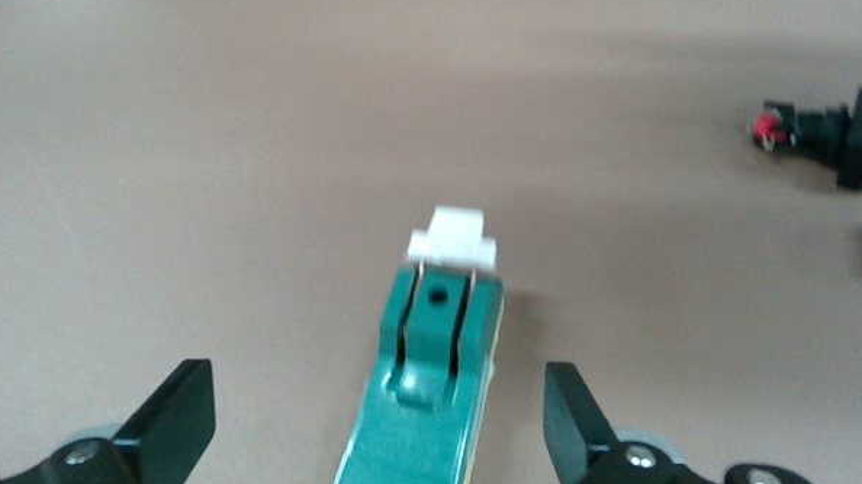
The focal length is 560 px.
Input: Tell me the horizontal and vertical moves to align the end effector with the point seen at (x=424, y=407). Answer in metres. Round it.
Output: The end effector points straight at the point seen at (x=424, y=407) after shifting 0.01 meters right and 0.03 meters down.
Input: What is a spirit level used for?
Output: It is used to check whether a surface is perfectly horizontal or vertical.
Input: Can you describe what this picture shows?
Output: A glossy teal object with a white piece at its end sits on a plain beige surface between two dark gripper fingers, with a black and red item off to the right.
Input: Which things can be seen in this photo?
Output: Two dark gripper fingers, a teal object with a white end piece, and a black item with a red part are in view.
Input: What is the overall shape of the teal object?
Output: Long and narrow
